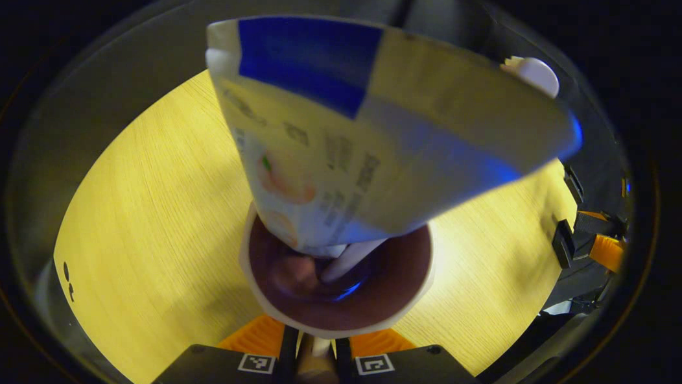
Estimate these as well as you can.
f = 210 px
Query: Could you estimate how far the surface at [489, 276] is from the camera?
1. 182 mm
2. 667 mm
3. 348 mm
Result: 1
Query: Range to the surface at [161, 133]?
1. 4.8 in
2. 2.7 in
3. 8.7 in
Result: 3
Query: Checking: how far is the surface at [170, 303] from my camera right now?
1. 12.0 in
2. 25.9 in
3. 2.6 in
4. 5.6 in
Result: 4
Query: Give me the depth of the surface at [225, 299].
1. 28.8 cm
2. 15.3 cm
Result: 2
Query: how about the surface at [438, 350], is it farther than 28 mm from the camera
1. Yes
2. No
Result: 1
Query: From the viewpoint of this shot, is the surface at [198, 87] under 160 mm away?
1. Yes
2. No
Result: 2
